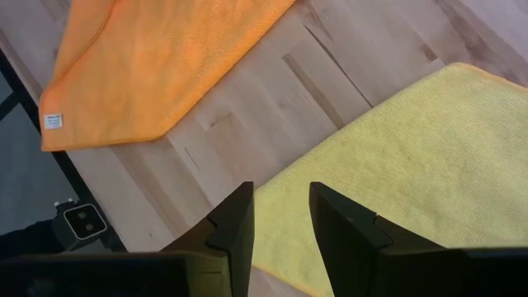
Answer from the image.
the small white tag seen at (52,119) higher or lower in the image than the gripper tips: higher
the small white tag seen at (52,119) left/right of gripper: left
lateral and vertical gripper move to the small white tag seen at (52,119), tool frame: left by 0.316 m and down by 0.042 m
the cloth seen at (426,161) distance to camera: 0.289 m
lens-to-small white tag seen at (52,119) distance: 0.386 m
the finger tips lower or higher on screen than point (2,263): higher
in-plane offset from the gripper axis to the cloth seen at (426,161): right by 0.166 m and down by 0.060 m
